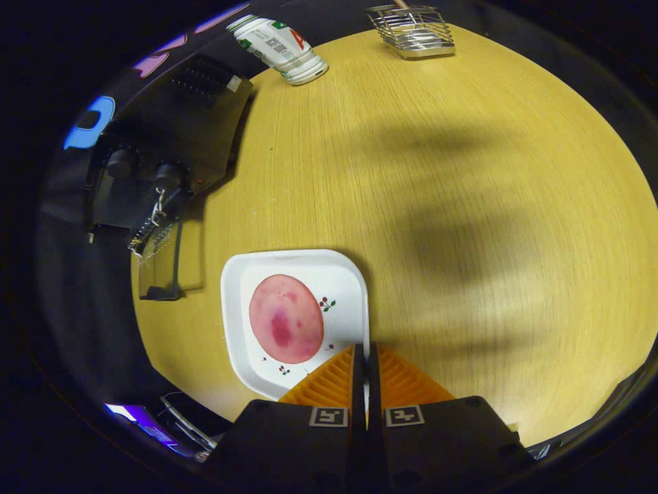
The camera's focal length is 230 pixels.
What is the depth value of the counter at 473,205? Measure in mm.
124 millimeters
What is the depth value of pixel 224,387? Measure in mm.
238 millimeters
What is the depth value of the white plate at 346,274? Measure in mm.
161 millimeters
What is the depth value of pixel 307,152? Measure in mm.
205 millimeters
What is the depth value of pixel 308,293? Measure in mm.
175 millimeters
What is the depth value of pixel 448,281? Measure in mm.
126 millimeters
